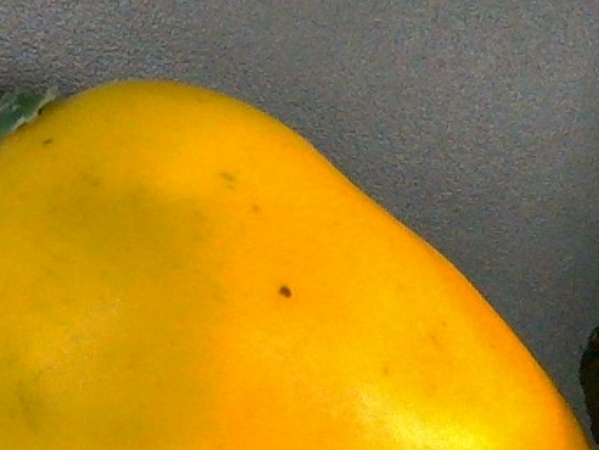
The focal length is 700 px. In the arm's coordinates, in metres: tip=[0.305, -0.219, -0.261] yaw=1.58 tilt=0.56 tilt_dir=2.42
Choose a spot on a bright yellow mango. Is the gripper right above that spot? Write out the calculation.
Bright yellow mango: at (214, 387)
Going straight down, the gripper lands at: (277, 350)
Offset right in the image: about -0.022 m
Offset up in the image: about 0.008 m (as if seen from straight overhead; perspective puts the point's pixel below the landing spot)
Image right, in the arm's axes = (cos(yaw), sin(yaw)) = (cos(1.58), sin(1.58)) = (-0.009, 1.000)
Image up, in the arm's axes = (-sin(yaw), cos(yaw)) = (-1.000, -0.009)
Move = offset right * image right + offset up * image up = -0.022 * (-0.009, 1.000) + 0.008 * (-1.000, -0.009) = (-0.008, -0.022) m
New position = tip + move = (0.305, -0.219) + (-0.008, -0.022) = (0.297, -0.241) m
Distance to move = sqrt((-0.008)^2 + (-0.022)^2) = 0.023 m
Lined up (within 0.02 m)? 0.023 >= 0.02, so no
